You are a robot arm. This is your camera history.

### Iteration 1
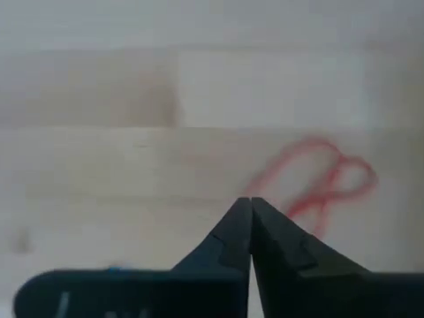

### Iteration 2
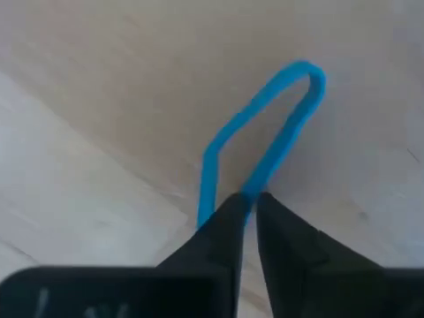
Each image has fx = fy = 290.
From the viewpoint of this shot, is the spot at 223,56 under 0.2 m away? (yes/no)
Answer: Yes.
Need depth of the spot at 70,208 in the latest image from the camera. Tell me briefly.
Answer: 0.111 m or so.
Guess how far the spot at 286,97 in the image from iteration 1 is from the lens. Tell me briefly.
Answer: Its depth is about 0.170 m.
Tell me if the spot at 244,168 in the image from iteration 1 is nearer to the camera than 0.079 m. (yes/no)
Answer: No.
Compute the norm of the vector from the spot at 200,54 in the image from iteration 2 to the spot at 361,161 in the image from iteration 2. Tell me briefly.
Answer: approx 0.062 m
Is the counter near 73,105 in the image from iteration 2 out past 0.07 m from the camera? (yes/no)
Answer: Yes.
